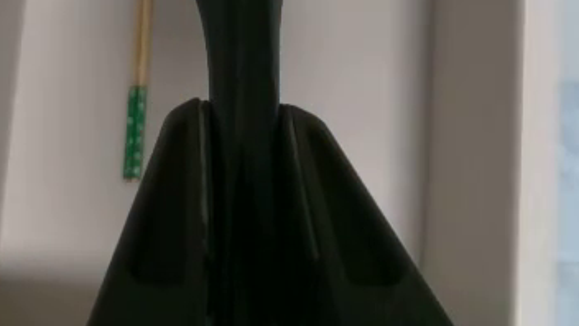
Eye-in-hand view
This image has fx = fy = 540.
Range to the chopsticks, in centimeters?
42.1 cm

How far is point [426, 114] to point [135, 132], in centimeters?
22.4 cm

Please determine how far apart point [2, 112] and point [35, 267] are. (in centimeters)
12.4 cm

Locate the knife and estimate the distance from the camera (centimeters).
Not found

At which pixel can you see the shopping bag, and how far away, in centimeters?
Shopping bag not visible

